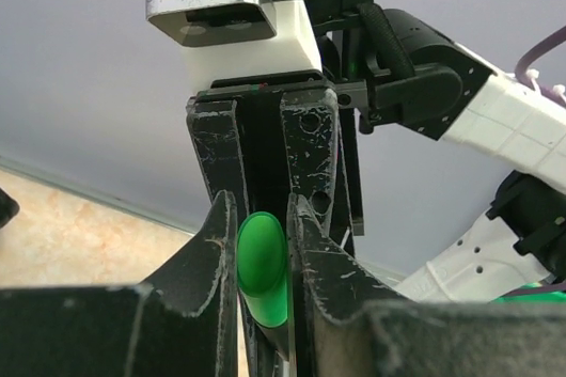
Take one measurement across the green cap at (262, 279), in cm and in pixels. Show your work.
Physical size: about 3.3 cm
Endpoints: (262, 213), (262, 325)
Size in pixels = 325 - 213 = 112 px
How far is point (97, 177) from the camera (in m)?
0.80
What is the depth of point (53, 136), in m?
0.77
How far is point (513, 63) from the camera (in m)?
0.65
